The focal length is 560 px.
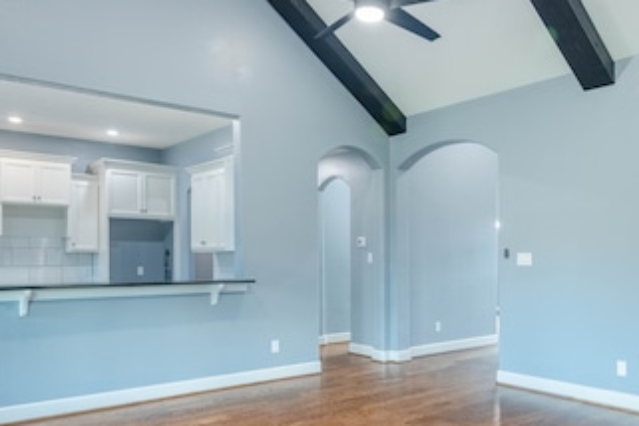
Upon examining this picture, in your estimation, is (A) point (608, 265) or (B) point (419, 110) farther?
(B) point (419, 110)

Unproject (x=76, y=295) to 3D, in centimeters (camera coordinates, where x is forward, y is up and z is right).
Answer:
(459, -67, -187)

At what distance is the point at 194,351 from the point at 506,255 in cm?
305

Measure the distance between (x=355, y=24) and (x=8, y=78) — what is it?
115 inches

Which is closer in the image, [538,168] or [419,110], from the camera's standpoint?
[538,168]

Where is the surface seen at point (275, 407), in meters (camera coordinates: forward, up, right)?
(4.51, -1.61, -0.34)

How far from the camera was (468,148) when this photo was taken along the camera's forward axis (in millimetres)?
7122

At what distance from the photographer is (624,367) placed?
4.13m

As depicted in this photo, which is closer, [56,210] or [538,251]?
[538,251]

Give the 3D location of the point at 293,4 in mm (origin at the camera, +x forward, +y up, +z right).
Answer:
(5588, 1921, -198)

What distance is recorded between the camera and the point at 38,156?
6.63 m

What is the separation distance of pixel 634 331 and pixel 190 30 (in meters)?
4.57

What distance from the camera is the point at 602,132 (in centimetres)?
444

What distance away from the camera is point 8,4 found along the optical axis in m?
4.55

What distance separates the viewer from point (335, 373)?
5.78m

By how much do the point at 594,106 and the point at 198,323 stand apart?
154 inches

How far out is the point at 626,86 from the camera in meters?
4.31

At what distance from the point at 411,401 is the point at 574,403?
1380mm

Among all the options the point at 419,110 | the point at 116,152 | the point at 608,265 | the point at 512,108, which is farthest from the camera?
the point at 116,152

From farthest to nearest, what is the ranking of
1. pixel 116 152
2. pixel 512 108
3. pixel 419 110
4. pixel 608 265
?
pixel 116 152
pixel 419 110
pixel 512 108
pixel 608 265

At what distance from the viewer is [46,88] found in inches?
193

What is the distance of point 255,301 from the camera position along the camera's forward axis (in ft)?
18.1

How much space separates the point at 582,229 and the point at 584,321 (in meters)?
0.78
